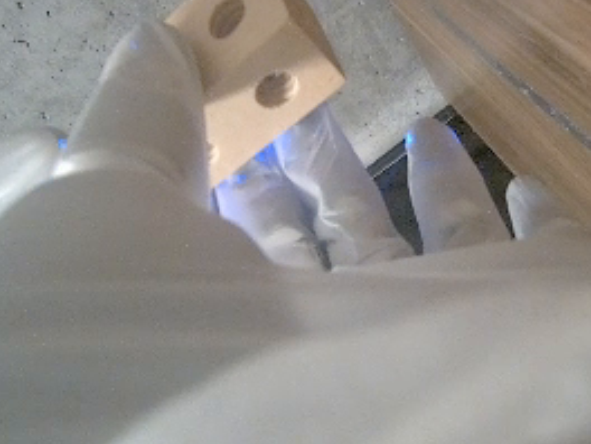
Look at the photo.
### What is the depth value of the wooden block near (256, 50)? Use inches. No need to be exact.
5 inches

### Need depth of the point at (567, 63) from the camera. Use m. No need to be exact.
0.27 meters

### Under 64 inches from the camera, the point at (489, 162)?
yep

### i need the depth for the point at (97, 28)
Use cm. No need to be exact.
66 centimeters

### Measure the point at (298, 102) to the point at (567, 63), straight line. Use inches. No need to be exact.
9 inches

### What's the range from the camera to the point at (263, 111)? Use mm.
143 millimeters

